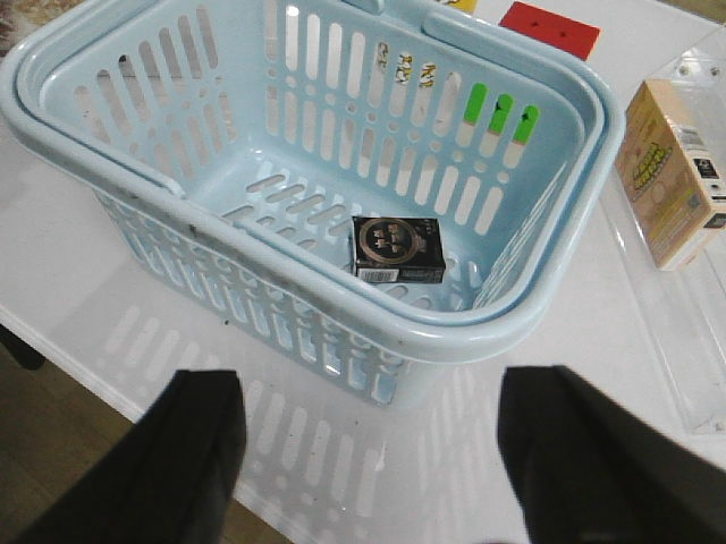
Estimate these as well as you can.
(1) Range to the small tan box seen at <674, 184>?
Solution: 46.2 centimeters
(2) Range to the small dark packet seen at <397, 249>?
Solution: 43.8 centimeters
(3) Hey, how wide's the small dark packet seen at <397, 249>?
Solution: 7.1 centimeters
